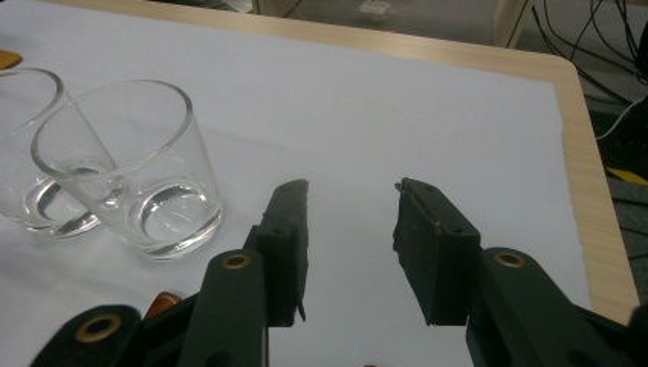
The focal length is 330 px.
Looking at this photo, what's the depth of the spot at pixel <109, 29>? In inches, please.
16.1 in
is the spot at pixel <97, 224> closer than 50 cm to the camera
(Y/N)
Y
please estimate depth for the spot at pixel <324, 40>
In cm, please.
42.1 cm
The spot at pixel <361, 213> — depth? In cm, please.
22.6 cm
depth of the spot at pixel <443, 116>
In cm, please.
28.8 cm
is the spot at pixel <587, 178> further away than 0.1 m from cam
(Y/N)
Y
